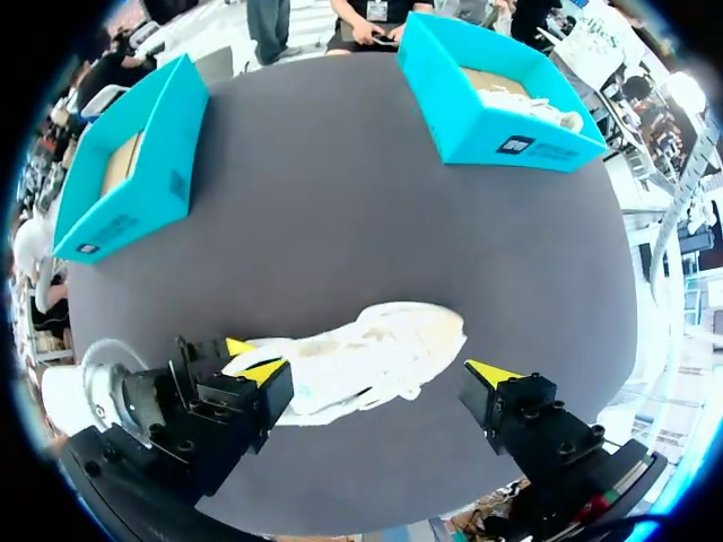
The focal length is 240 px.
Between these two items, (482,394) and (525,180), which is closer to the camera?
(482,394)

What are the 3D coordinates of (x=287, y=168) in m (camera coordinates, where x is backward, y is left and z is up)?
(-0.301, 0.131, 0.158)

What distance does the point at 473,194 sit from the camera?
33.6 centimetres

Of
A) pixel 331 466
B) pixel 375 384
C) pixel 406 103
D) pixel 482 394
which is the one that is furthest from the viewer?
pixel 406 103

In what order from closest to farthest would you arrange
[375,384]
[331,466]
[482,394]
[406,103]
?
[482,394], [375,384], [331,466], [406,103]

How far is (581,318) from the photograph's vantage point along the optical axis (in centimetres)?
35.2

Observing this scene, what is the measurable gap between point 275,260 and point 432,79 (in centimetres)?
35.6

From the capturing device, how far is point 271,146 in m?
0.301

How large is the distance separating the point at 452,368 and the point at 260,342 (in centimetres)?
26.1

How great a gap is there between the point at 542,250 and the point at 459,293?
0.195 meters

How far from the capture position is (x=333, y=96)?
321 millimetres

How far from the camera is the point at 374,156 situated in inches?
12.59

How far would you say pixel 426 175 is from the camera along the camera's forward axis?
1.074ft

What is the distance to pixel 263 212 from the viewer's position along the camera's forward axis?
0.958 feet

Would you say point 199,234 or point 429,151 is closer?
point 199,234

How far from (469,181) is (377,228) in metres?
0.172

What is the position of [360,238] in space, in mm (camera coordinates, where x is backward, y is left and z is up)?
(-307, 22, 51)

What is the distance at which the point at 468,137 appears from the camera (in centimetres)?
25.9

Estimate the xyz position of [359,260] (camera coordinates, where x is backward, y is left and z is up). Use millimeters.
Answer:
(-304, 23, 23)

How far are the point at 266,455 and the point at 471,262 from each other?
431 mm

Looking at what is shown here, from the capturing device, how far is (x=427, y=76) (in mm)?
271

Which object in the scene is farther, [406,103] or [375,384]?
[406,103]

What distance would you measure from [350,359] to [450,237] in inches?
8.50
